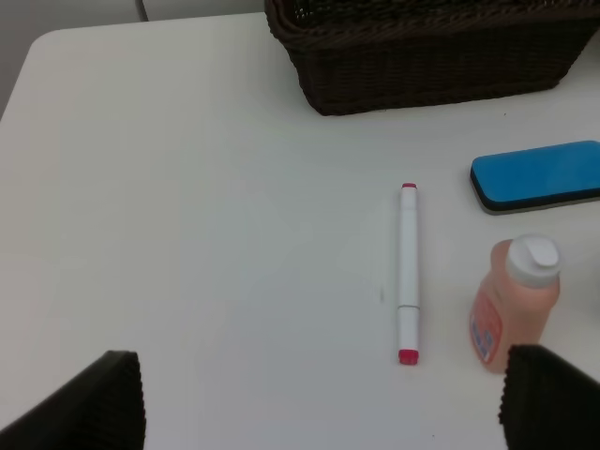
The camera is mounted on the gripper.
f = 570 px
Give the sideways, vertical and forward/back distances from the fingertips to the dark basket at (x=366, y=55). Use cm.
right by 4.8 cm, then up by 2.3 cm, then forward by 37.2 cm
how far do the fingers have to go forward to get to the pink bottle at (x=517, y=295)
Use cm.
16.3 cm
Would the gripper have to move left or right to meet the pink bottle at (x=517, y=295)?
right
